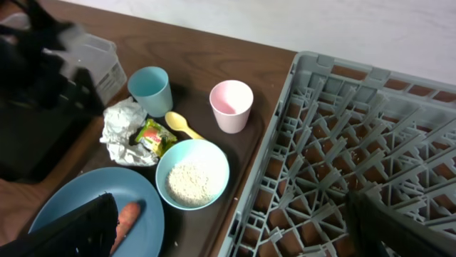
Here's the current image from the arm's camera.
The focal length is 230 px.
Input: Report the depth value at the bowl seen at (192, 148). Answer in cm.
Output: 41.3 cm
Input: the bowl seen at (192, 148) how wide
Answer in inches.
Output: 4.8 in
